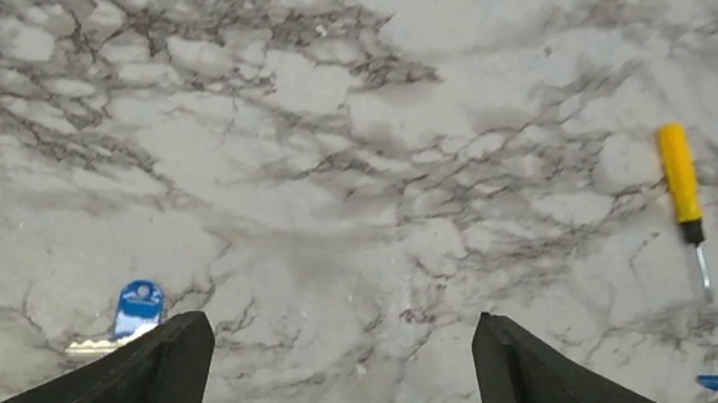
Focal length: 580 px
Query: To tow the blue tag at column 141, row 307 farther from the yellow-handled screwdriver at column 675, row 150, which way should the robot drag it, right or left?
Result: Left.
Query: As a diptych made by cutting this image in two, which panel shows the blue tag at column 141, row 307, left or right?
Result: Left.
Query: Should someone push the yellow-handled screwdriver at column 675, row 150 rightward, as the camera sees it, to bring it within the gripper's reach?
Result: No.
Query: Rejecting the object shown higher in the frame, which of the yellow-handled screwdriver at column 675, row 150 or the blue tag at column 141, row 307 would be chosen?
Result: The blue tag.
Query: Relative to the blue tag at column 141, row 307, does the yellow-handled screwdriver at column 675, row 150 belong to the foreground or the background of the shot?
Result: The background.
